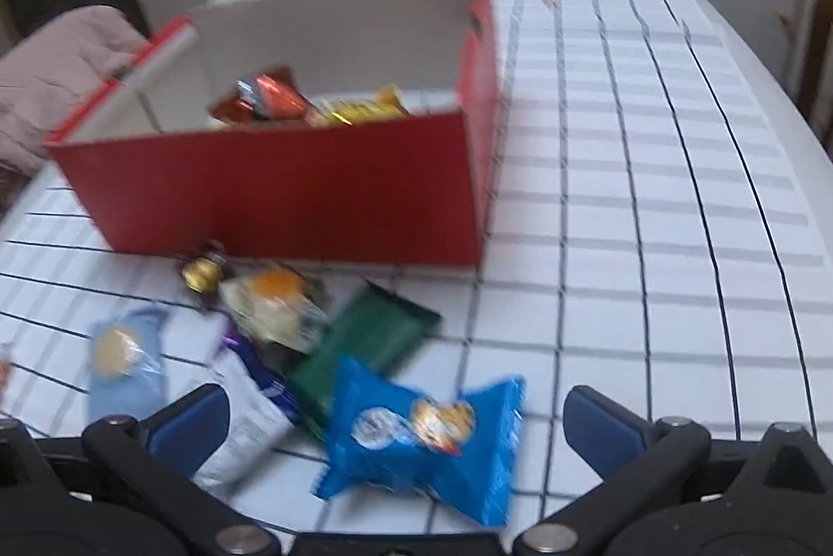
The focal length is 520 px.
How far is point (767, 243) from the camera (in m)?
0.270
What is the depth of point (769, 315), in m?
0.238
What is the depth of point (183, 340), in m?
0.296
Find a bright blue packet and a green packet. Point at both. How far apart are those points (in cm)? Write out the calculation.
Bright blue packet: pixel (388, 437), depth ≈ 19.9 cm
Green packet: pixel (384, 326), depth ≈ 26.6 cm
Difference in the image plane ≈ 3.7 cm
Depth difference = 26.6 - 19.9 = 6.7 cm
Total distance = √(difference in the image plane² + depth difference²) = √(3.7² + 6.7²) = 7.7 cm
